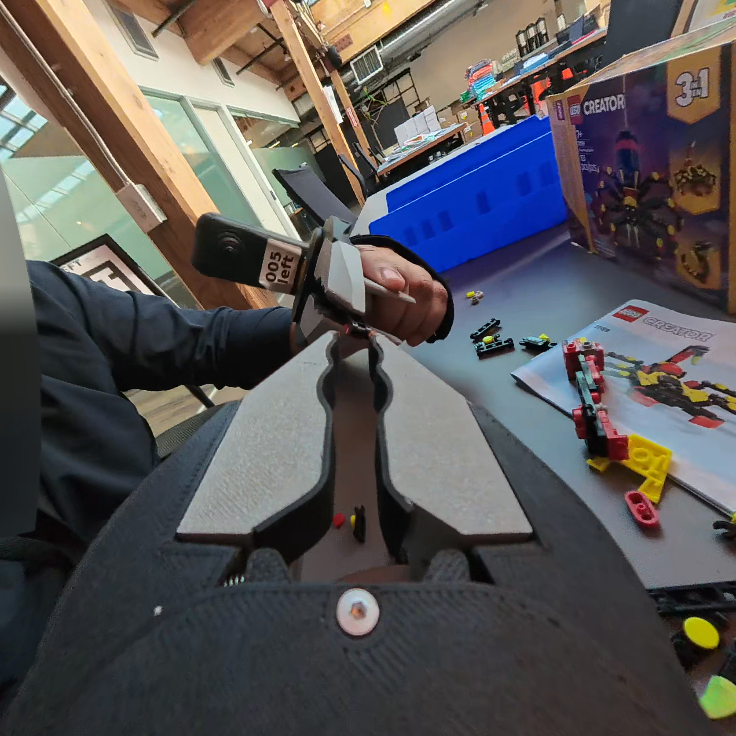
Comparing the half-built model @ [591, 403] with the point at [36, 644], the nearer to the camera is the half-built model @ [591, 403].
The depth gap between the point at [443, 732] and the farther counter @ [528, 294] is 0.304 metres.
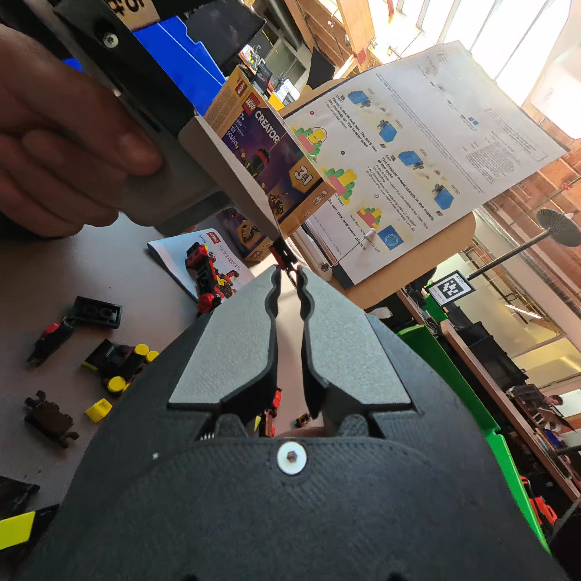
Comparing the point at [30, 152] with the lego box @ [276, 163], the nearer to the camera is the point at [30, 152].
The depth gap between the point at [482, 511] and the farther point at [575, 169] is 3.616 metres.
